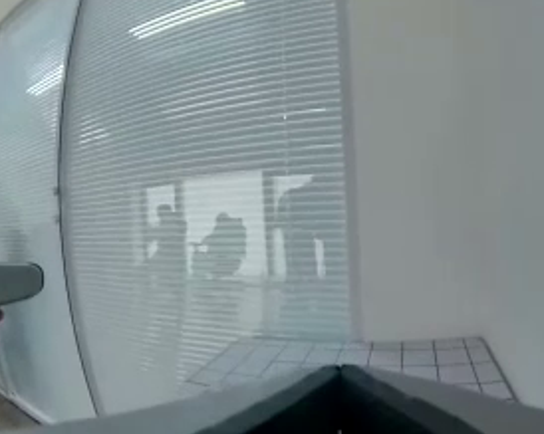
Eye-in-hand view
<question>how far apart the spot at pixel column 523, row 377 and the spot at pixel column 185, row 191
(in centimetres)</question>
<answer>85.9</answer>
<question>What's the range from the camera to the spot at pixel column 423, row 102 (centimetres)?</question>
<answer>55.9</answer>
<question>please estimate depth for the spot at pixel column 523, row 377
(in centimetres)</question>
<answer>30.4</answer>
